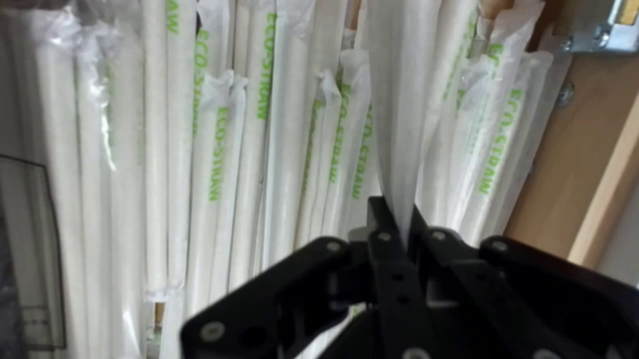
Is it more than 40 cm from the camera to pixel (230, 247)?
No

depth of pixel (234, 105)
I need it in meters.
Somewhere near 0.197 m.

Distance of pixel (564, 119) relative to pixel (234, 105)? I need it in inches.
They're about 6.4 in apart.

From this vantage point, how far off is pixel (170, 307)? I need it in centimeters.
Close to 24.4 cm.

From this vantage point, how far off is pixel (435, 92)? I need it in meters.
Roughly 0.170 m.

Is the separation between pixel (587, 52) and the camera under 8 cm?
No

